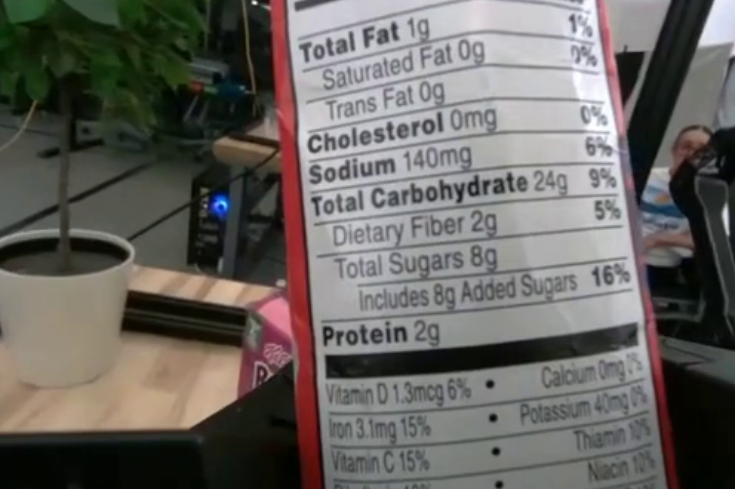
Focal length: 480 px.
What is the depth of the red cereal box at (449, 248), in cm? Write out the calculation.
Real size ≈ 4.6 cm
Opposite edges: (287, 259), (638, 236)
Apparent size = √((638 - 287)² + (259 - 236)²) = 352 px
Depth = focal length × real size / apparent size = 480 × 4.6 / 352 = 6.3 cm
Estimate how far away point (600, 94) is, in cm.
6.3
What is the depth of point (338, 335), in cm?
6.1
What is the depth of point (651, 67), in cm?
55.9
